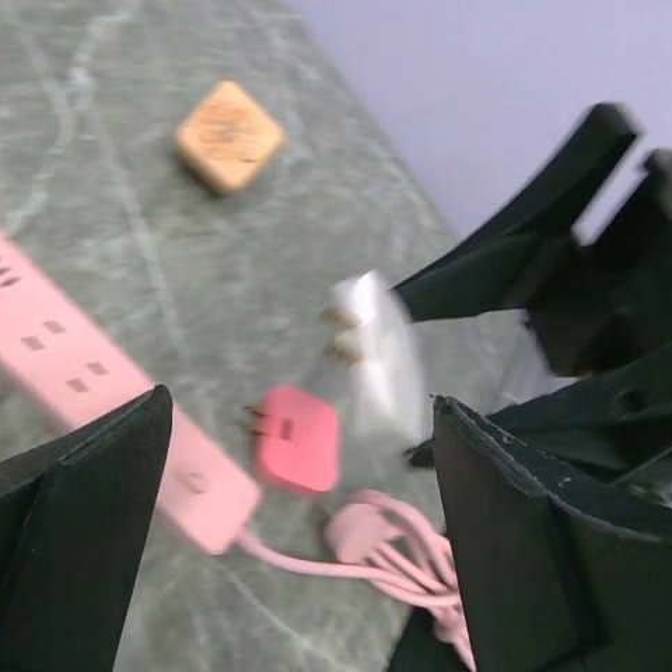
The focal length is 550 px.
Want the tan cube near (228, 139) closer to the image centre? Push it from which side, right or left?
left

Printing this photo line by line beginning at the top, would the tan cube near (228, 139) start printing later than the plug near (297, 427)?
no

